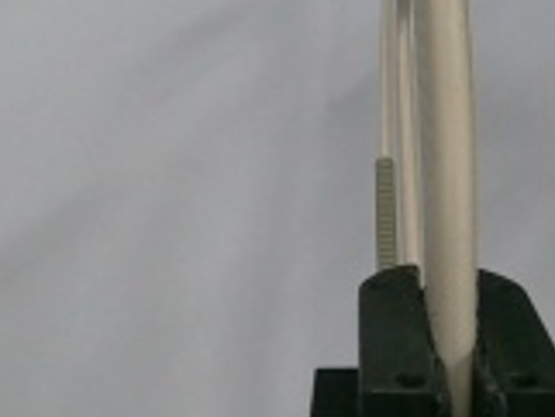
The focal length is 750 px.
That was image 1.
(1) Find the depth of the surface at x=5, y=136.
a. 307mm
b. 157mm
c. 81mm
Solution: a
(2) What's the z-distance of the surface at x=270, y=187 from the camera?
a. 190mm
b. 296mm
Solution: b
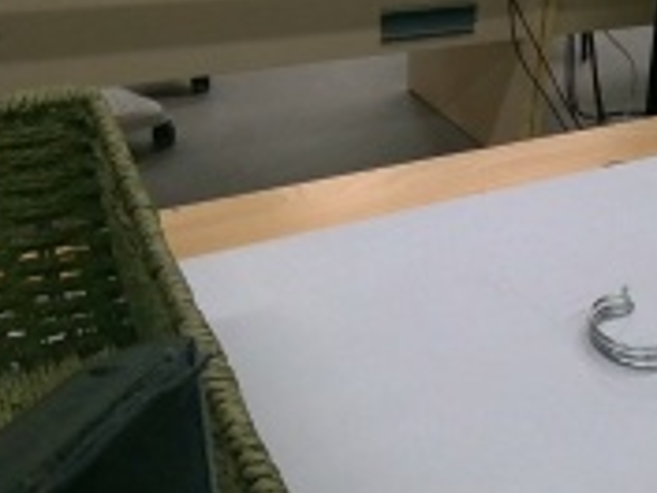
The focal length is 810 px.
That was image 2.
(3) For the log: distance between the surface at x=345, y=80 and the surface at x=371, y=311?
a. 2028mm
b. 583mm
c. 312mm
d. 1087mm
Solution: a
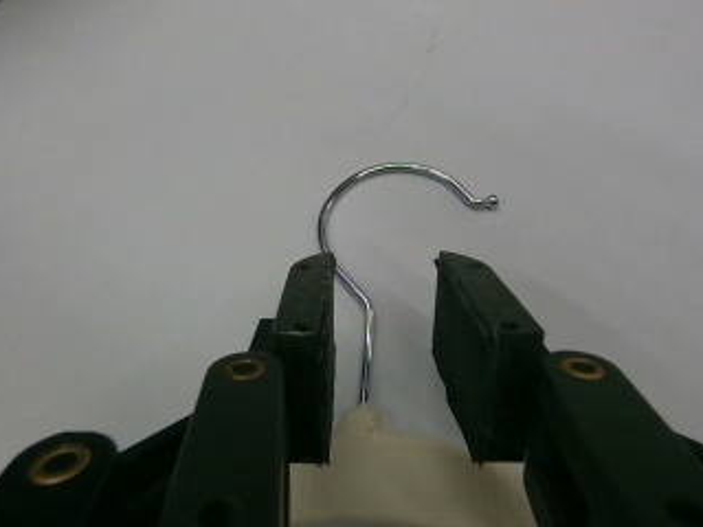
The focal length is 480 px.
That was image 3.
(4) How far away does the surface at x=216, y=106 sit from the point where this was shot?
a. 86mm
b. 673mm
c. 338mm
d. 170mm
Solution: d
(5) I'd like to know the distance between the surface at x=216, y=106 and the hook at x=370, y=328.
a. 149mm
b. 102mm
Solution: b
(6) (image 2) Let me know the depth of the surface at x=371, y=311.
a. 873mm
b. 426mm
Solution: b
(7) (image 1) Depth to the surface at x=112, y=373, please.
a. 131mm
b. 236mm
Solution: b
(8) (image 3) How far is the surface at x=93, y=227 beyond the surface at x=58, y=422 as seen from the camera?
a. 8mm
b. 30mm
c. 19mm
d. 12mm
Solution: b
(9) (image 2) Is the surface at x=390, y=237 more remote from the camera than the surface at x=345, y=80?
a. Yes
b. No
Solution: b
